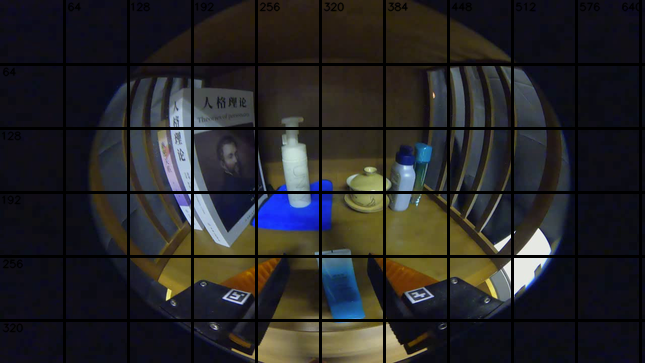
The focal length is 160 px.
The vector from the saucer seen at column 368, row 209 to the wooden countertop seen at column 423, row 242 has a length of 12.1 centimeters.
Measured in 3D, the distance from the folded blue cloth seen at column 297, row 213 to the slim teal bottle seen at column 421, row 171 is 25.0 centimeters.
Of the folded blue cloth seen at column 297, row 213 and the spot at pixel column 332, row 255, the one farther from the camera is the folded blue cloth seen at column 297, row 213.
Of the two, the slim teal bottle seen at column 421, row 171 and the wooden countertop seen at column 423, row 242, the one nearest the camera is the wooden countertop.
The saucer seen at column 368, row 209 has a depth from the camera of 28.9 centimeters.
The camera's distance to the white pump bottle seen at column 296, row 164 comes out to 26.0 centimeters.
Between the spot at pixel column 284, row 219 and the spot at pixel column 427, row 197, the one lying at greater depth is the spot at pixel column 427, row 197.
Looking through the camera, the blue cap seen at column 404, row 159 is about 25.7 centimeters away.
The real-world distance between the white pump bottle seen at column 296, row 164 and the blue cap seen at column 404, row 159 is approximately 18.4 centimeters.
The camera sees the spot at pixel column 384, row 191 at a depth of 27.3 centimeters.
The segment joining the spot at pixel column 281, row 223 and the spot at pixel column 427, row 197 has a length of 32.3 centimeters.
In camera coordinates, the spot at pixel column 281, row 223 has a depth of 26.1 centimeters.
